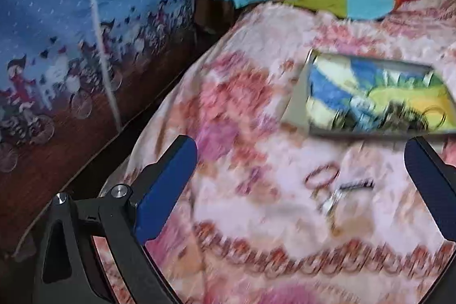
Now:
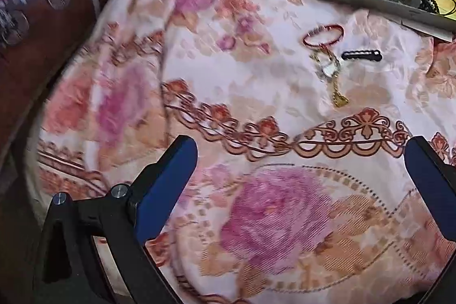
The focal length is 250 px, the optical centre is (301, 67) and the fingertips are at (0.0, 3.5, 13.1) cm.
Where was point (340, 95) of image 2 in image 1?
[336, 226]
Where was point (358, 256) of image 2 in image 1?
out of view
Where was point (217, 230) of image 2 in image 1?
out of view
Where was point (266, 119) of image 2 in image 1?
[277, 248]
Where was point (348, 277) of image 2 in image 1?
out of view
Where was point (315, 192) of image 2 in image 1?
[314, 300]
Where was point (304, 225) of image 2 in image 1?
out of view
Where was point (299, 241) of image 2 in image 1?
out of view
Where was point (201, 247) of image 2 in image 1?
out of view
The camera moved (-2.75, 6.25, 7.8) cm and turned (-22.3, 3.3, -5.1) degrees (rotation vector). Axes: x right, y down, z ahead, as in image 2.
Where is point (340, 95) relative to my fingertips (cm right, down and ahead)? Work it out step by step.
Same point in image 1: (336, 226)
Lens distortion: too large to triangulate
Depth ≈ 27.3 cm
Right of the camera = (x - centre x) * depth / focal length = (340 - 301) * 27.3 / 250 = 4.3 cm
Down from the camera = (y - centre y) * depth / focal length = (95 - 67) * 27.3 / 250 = 3.1 cm
Offset = (right, down, depth) - fingertips = (4.3, 3.1, 27.3) - (0.0, 3.5, 13.1) = (4.3, -0.4, 14.2) cm
Between the fingers? no
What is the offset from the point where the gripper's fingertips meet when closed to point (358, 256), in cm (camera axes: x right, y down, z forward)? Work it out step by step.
Same point in image 1: out of view, so can't triangulate
Depth ≈ 12.7 cm
Right of the camera ≈ 3.8 cm
Down from the camera ≈ 12.6 cm
Offset = (right, down, depth) - fingertips = (3.8, 12.6, 12.7) - (0.0, 3.5, 13.1) = (3.8, 9.1, -0.4) cm
Between the fingers? no
